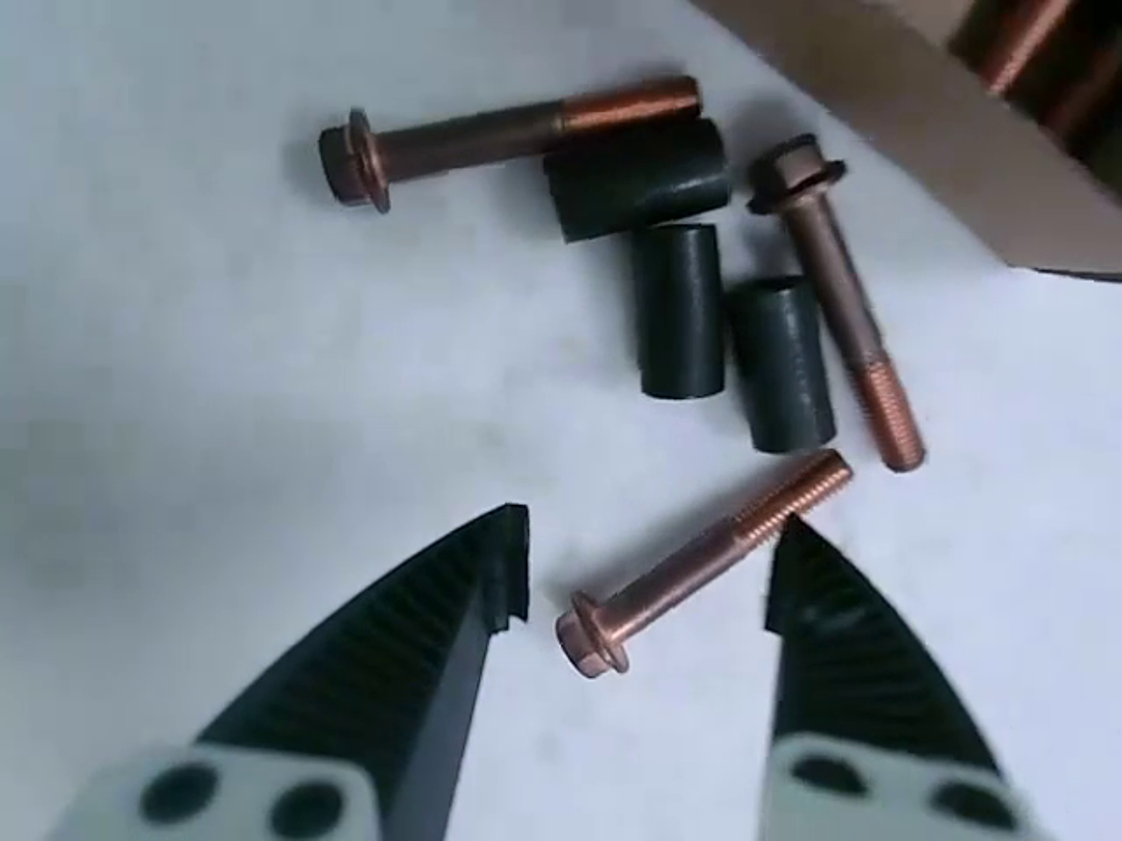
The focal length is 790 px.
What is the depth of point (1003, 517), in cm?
18.4
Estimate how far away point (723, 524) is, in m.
0.174
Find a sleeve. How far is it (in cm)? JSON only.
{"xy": [635, 176], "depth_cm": 14.9}
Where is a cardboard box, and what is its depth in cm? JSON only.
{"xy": [912, 97], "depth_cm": 12.7}
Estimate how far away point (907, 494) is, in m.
0.182
